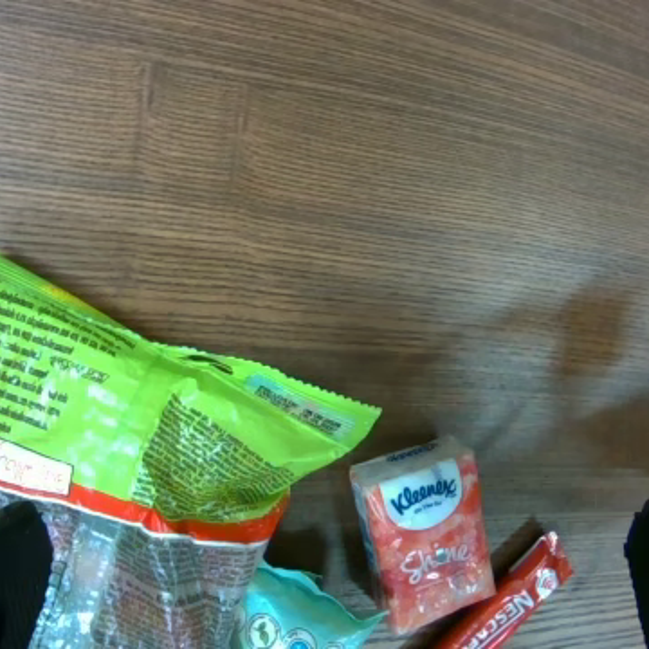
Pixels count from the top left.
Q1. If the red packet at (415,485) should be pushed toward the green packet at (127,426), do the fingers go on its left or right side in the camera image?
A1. right

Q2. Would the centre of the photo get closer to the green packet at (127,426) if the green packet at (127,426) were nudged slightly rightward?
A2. yes

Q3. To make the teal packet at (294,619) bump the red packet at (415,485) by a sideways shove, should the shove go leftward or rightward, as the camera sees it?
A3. rightward

